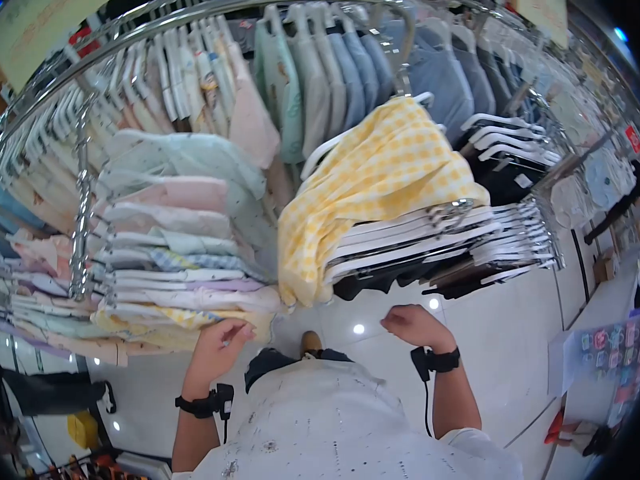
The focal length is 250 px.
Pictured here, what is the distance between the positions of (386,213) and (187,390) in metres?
0.412

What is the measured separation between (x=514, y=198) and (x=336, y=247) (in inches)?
20.73

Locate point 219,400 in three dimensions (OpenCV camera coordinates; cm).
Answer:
(-16.5, 27.8, 33.0)

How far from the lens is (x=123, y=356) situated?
1.562ft

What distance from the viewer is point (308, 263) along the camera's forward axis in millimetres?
323

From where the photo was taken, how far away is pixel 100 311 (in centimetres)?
29.1

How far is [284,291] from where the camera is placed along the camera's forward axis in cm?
50.0

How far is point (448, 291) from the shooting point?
2.585 ft

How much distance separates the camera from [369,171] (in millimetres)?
287

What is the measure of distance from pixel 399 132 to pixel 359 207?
0.370 feet

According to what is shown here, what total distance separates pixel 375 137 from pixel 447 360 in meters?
0.375

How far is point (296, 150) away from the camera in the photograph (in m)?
0.603

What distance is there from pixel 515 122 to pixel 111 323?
39.66 inches

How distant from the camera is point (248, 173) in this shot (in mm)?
511

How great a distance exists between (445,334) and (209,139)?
561mm

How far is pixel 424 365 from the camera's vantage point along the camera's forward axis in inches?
15.02

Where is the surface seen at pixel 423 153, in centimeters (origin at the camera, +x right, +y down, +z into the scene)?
(13.3, -10.8, 28.0)

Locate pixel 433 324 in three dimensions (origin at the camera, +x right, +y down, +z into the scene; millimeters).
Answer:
(205, 152, 390)
